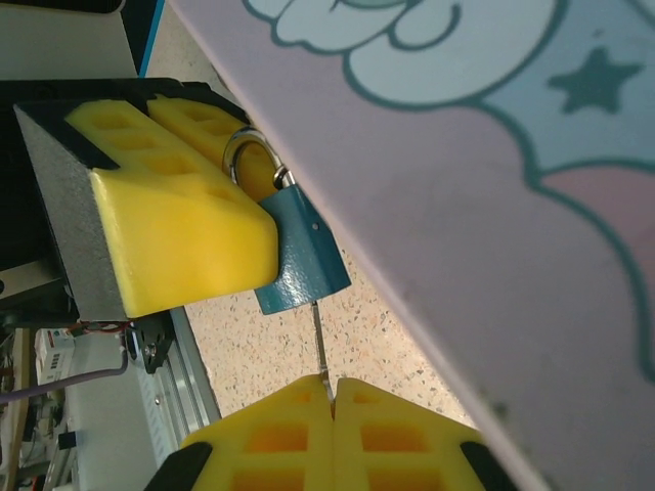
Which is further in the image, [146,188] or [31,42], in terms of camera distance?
[31,42]

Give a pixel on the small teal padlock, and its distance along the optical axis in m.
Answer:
[302,261], 0.085 m

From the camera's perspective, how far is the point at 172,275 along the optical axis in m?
0.083

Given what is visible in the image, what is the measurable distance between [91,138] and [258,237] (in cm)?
4.3

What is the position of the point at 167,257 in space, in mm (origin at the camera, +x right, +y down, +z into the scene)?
(-33, 2, 81)

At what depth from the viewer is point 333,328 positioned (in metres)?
0.218

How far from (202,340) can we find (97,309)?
26.4 centimetres

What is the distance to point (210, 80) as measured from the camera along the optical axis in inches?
14.46

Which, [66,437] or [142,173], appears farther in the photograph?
[66,437]

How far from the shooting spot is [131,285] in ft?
0.269

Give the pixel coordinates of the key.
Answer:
[319,343]

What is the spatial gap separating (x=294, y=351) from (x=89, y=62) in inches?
7.03

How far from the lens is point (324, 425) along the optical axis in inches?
2.72

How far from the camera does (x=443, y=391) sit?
0.164 metres

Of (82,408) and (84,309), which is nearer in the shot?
(84,309)

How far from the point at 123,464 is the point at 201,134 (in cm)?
54.6

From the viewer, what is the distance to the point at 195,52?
399mm

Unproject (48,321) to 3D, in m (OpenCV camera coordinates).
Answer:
(-0.272, 0.070, 0.385)

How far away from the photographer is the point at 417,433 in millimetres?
70
